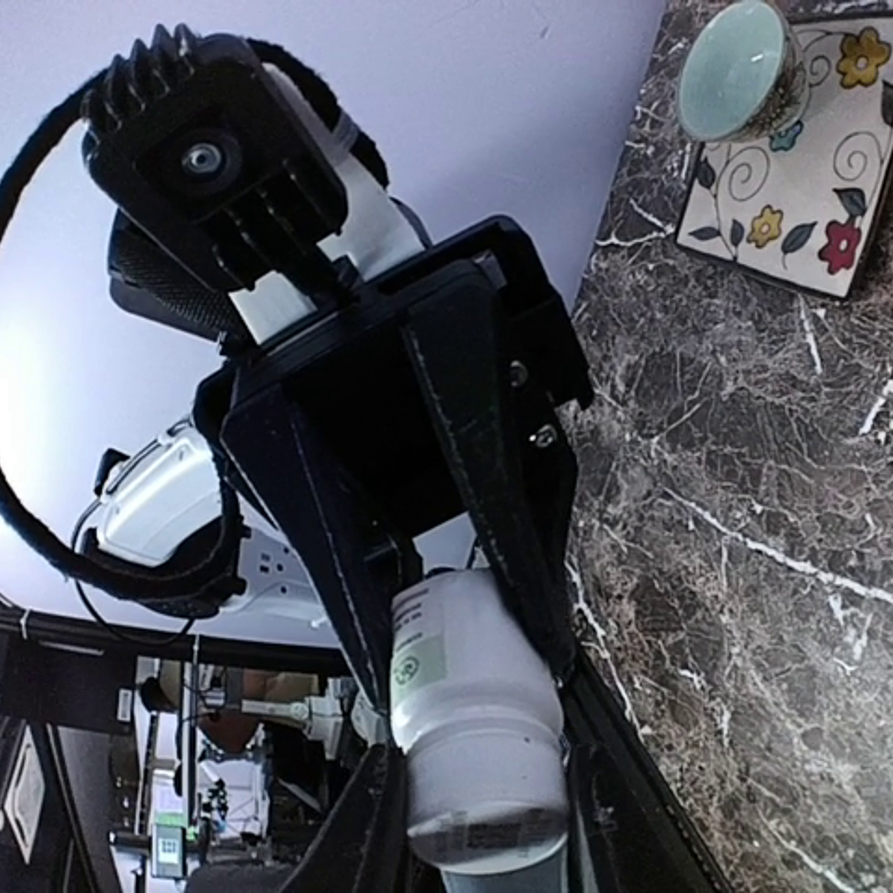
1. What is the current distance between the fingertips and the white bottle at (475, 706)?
Around 1.3 cm, I'd say.
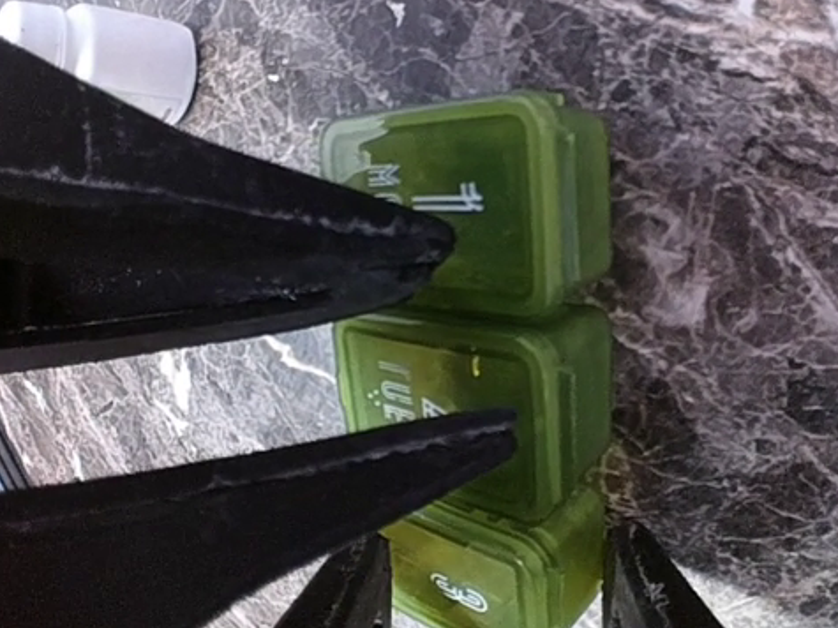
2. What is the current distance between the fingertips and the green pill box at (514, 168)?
Around 6.5 cm, I'd say.
